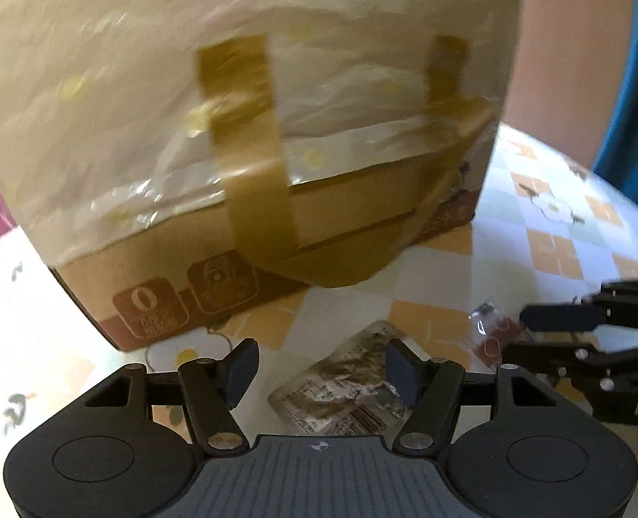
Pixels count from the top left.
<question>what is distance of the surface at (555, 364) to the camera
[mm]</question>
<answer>125 millimetres</answer>
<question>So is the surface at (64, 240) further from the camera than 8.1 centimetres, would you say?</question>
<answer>yep</answer>
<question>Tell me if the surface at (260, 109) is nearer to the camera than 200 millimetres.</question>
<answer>yep</answer>
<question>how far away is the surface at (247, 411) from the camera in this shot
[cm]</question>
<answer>14.7 centimetres</answer>
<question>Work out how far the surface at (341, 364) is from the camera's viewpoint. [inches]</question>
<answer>6.5 inches</answer>
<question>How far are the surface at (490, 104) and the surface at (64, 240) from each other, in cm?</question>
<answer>24.1 centimetres</answer>
